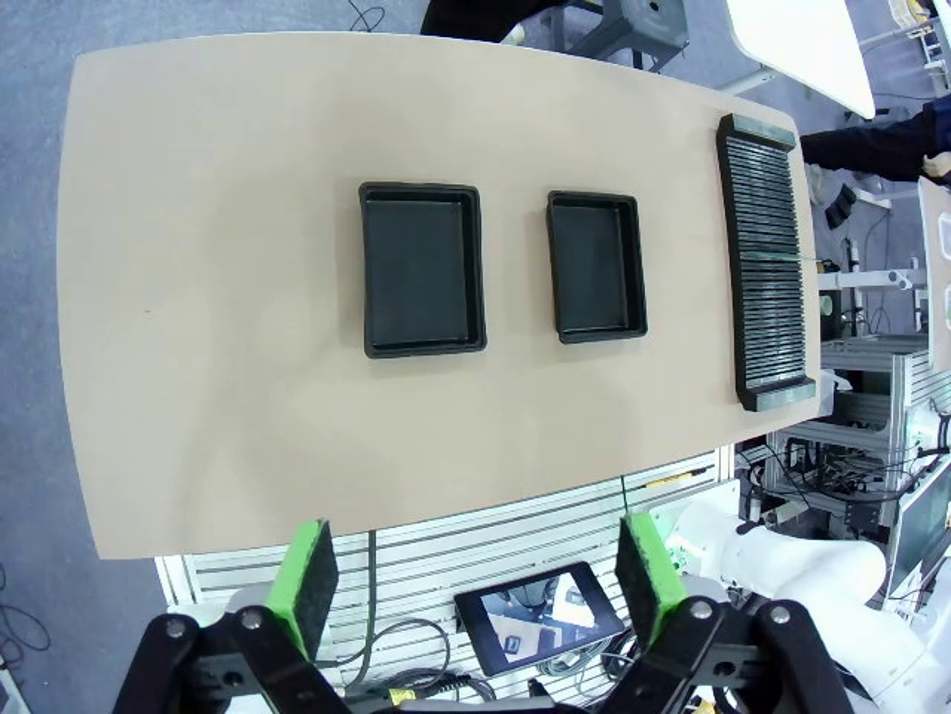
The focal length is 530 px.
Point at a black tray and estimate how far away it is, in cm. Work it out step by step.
Pixel: (424, 308)
Opposite edges: (366, 270), (481, 267)
Span in the image = √((481 - 366)² + (270 - 267)²) = 115 px
Physical span ≈ 13.0 cm
Depth = focal length × physical span / span in the image = 530 × 13.0 / 115 = 59.9 cm
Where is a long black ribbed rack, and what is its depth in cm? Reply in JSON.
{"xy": [754, 149], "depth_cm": 77.0}
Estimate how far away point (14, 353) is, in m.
1.062
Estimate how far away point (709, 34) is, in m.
1.896
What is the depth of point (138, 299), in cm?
49.0
